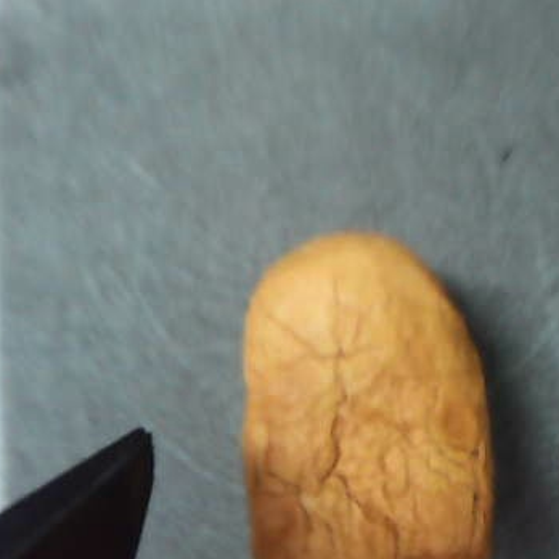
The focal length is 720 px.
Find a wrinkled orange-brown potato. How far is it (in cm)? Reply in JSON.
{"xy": [365, 436], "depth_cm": 13.8}
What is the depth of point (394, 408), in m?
0.140
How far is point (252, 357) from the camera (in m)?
0.150
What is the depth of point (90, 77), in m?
0.208
